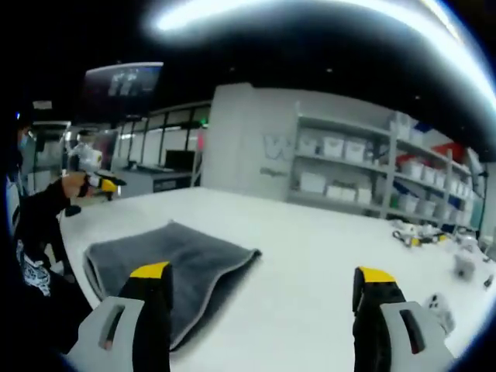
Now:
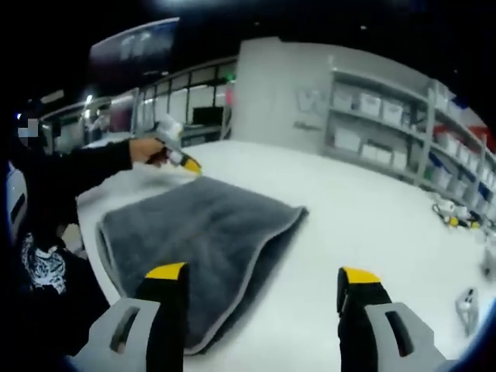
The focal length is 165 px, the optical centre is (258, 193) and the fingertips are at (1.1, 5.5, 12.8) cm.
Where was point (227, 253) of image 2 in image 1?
[192, 283]
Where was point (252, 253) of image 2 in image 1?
[210, 283]
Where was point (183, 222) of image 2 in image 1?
[158, 258]
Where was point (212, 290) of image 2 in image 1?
[180, 308]
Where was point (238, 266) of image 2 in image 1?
[199, 292]
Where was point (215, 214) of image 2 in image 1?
[183, 254]
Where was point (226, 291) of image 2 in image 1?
[190, 309]
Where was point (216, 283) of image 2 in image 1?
[183, 303]
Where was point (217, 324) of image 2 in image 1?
[184, 332]
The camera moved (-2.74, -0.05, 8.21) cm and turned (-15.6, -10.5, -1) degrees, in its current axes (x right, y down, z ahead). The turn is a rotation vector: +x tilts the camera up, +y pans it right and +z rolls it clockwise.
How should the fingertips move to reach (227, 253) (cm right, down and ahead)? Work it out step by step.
In image 1: (192, 283)
Lens distortion: too large to triangulate
Depth by eye ≈ 22.6 cm
Right of the camera ≈ -4.5 cm
Down from the camera ≈ 8.8 cm
From the fingertips = (right, down, depth) - fingertips = (-4.5, 8.8, 22.6) - (1.1, 5.5, 12.8) = (-5.6, 3.3, 9.8) cm
Is that point where the fingertips would close? no
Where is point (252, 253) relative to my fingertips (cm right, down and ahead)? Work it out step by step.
In image 1: (210, 283)
Lens distortion: too large to triangulate
Depth by eye ≈ 20.9 cm
Right of the camera ≈ -0.8 cm
Down from the camera ≈ 8.0 cm
From the fingertips = (right, down, depth) - fingertips = (-0.8, 8.0, 20.9) - (1.1, 5.5, 12.8) = (-1.9, 2.5, 8.1) cm
Is that point where the fingertips would close? no
